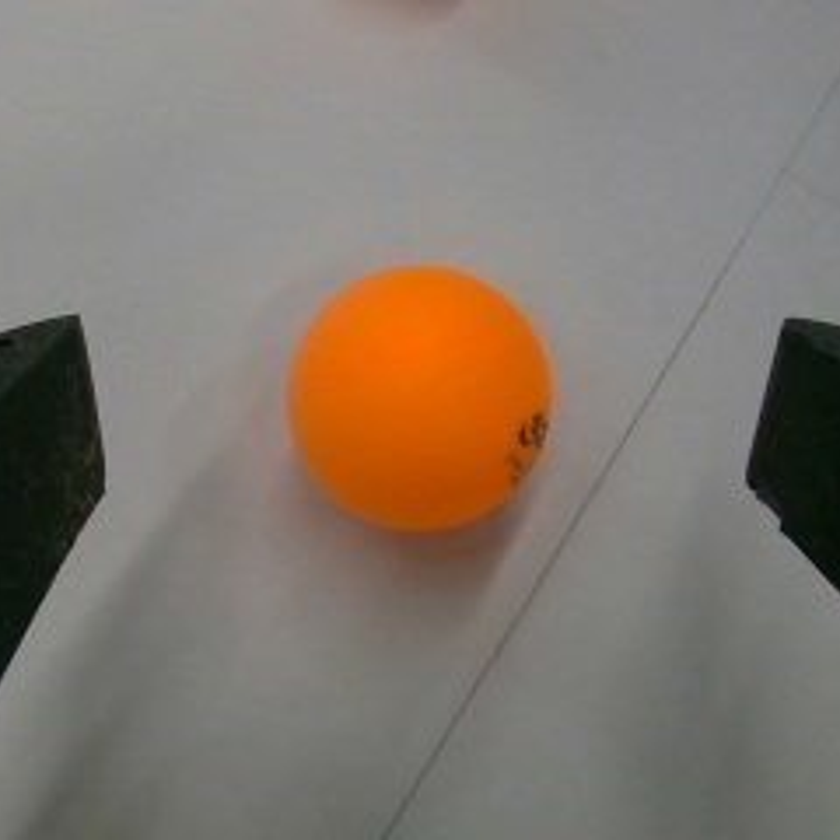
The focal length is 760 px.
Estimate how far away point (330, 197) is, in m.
0.155
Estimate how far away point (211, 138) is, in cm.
15.8
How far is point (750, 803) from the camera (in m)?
0.117
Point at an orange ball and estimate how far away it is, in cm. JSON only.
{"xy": [418, 397], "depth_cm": 9.8}
